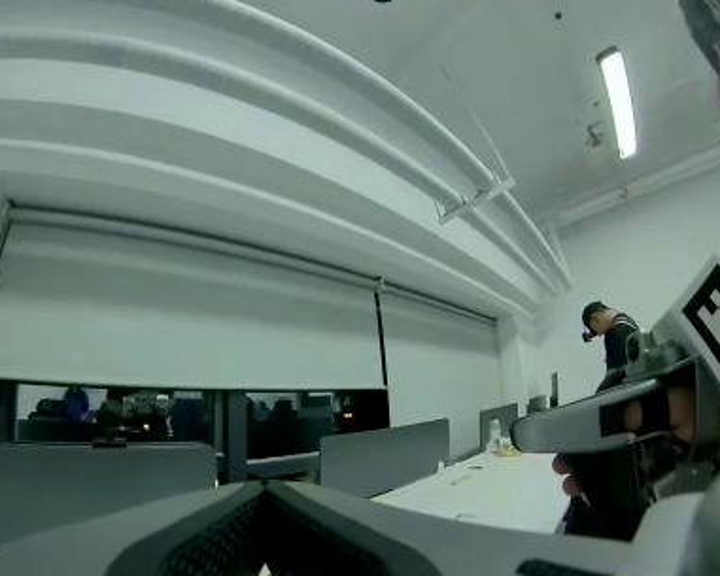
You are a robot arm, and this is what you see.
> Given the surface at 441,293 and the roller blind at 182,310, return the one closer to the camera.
roller blind at 182,310
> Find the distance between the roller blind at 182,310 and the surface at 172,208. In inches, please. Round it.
15
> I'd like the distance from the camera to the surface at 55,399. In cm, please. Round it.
53
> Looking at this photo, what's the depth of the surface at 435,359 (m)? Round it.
1.91
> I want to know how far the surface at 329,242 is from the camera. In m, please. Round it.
1.27
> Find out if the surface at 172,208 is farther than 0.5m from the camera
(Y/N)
Y
